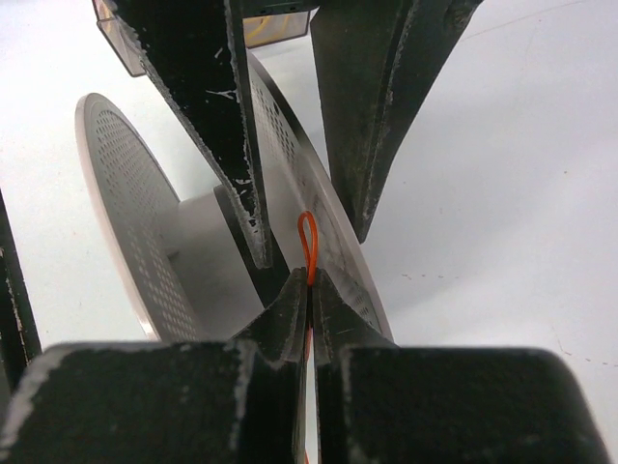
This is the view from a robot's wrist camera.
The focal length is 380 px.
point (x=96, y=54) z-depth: 318 mm.
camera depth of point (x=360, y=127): 102 mm.
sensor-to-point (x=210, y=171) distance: 312 mm.
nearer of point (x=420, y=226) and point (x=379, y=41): Point (x=379, y=41).
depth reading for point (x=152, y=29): 63 mm.
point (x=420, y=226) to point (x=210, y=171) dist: 182 mm.
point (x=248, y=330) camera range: 88 mm.
